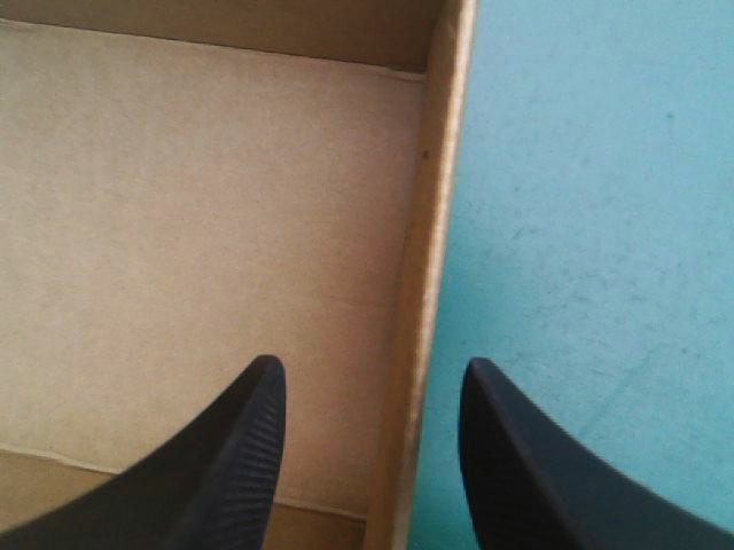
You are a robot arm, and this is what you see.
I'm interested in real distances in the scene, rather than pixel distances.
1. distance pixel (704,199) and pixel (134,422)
23.4 centimetres
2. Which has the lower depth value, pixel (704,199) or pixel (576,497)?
Pixel (576,497)
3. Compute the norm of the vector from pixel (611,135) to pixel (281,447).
16.5 centimetres
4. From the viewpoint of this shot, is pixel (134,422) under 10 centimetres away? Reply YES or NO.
NO
